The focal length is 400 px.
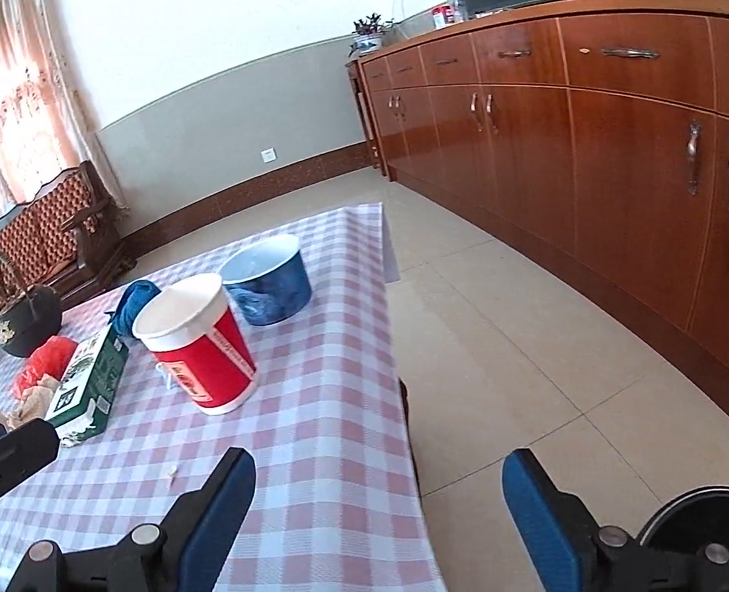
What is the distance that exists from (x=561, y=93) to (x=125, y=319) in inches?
37.11

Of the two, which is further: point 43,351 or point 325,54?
point 325,54

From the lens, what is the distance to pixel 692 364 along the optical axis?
2.043ft

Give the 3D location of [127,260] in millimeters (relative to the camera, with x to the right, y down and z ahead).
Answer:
(-1613, -289, 2375)

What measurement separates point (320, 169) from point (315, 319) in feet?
8.389

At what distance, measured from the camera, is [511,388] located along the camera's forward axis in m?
0.783

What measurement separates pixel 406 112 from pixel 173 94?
1.614m

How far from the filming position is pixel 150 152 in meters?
2.302

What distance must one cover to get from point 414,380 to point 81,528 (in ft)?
2.491

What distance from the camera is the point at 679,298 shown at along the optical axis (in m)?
0.623

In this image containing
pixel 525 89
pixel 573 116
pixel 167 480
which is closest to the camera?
pixel 167 480

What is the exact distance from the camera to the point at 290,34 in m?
2.224

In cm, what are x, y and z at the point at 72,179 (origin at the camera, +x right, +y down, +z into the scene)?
(-193.3, -85.0, 205.9)

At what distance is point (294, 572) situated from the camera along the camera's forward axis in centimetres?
14.7

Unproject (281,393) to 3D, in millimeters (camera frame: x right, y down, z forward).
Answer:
(-57, 65, 260)

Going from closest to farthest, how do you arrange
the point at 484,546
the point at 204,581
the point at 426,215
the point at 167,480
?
the point at 204,581 < the point at 167,480 < the point at 484,546 < the point at 426,215

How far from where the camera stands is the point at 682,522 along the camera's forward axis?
0.279m

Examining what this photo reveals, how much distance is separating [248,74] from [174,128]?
1.953ft

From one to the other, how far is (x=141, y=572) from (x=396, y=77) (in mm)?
1891

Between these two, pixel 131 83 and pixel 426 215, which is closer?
pixel 426 215

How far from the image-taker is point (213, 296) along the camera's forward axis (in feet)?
0.746

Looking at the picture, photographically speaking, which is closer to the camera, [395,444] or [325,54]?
[395,444]

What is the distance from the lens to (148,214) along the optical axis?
249.8cm
